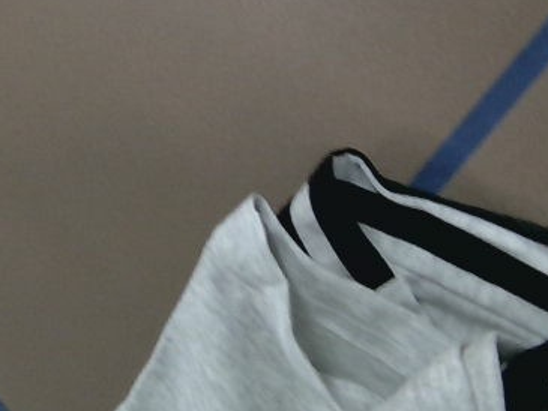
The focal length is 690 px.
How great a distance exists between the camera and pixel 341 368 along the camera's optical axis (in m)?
0.24

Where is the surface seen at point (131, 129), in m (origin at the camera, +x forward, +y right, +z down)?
(0.268, -0.055, -0.029)

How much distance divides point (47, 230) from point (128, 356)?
6.0 centimetres

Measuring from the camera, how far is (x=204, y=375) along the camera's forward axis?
244 millimetres

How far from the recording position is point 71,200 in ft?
0.90

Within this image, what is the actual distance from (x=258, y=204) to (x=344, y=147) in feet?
0.12

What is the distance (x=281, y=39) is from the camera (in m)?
0.25

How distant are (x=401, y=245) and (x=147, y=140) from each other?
0.339 feet

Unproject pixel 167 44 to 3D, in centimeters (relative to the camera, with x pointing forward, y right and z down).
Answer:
(26.5, -4.1, -6.2)

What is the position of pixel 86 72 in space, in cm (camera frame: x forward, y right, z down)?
(27.3, -7.5, -5.3)

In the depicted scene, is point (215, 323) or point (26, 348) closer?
point (215, 323)

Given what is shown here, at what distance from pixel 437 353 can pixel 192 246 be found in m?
0.10

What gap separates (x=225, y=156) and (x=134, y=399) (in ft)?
0.31

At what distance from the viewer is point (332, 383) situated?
0.24 m

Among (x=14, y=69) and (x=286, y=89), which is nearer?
(x=286, y=89)

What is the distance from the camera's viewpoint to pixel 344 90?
247 mm

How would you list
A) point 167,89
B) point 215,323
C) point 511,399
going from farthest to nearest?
point 167,89 > point 215,323 > point 511,399

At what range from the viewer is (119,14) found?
10.64 inches

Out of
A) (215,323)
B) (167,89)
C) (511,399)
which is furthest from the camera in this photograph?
(167,89)

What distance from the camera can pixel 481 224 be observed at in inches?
9.12

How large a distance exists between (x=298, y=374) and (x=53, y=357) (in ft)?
0.33

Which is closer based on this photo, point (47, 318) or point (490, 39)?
point (490, 39)

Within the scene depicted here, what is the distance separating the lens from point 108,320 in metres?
0.27
